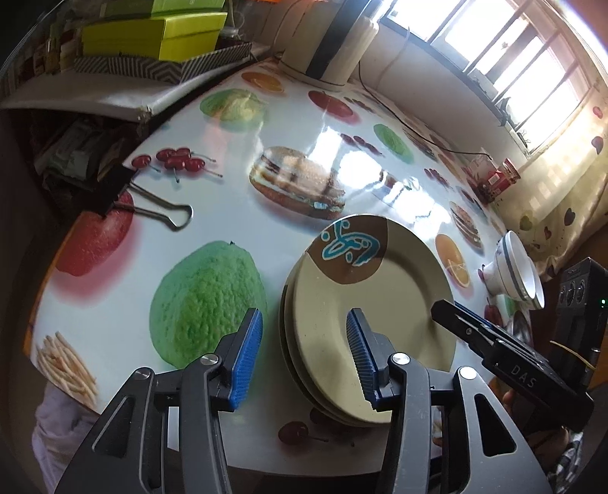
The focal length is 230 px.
depth of the spot at pixel [326, 180]
Answer:
Approximately 22.7 centimetres.
depth of the spot at pixel [195, 125]
Answer:
Approximately 19.6 centimetres.
depth of the spot at pixel [293, 421]
Answer:
Approximately 11.9 centimetres.
depth of the spot at pixel [205, 92]
Answer:
Approximately 23.0 centimetres.
depth of the spot at pixel [449, 275]
Answer:
Approximately 24.3 centimetres.
depth of the spot at pixel [412, 322]
Answer:
Approximately 15.4 centimetres.
The spot at pixel [140, 420] — depth?
Answer:
Approximately 4.0 centimetres.
